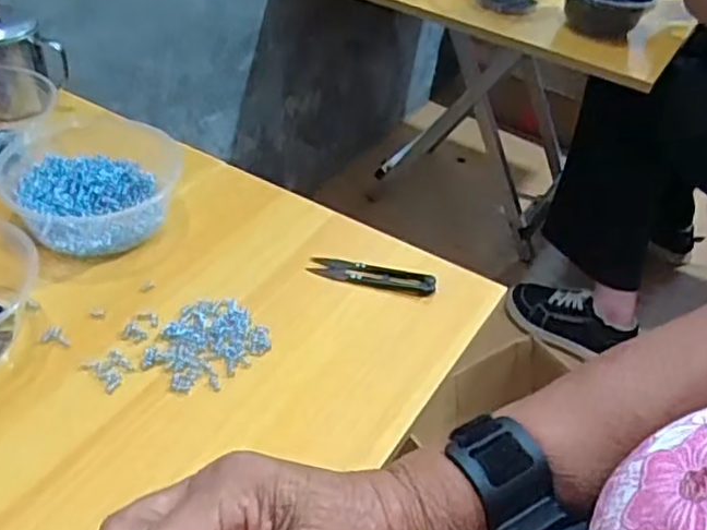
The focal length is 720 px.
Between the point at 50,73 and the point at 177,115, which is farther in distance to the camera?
the point at 177,115

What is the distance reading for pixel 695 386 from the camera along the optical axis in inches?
12.54

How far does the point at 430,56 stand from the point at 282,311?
1279 mm

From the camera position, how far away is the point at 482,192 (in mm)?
1788

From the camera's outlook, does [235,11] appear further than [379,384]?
Yes

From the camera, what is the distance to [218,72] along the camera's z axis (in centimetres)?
107.7

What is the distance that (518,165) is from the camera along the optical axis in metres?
1.668

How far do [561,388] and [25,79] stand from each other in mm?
622

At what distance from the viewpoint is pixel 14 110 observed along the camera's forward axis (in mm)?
732

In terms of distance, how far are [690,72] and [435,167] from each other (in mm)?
769

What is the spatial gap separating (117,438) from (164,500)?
0.630 feet

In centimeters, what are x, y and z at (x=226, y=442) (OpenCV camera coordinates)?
(-8.3, 11.5, 46.7)

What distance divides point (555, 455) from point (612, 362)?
0.057 m

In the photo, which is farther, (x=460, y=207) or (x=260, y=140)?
(x=460, y=207)

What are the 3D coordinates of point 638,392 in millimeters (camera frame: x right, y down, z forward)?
(130, 58, 324)

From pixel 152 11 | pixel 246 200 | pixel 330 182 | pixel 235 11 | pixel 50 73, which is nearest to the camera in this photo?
pixel 246 200

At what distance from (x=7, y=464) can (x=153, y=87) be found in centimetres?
68.0

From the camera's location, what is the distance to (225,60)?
1.073 meters

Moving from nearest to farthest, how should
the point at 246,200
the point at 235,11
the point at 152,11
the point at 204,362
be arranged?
the point at 204,362
the point at 246,200
the point at 152,11
the point at 235,11

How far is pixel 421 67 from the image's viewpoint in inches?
68.45

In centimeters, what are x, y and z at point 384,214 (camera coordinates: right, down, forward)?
(7.6, -12.3, 174.4)

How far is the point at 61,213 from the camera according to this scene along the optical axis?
1.908 feet

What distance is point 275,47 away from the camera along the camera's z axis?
121.9cm
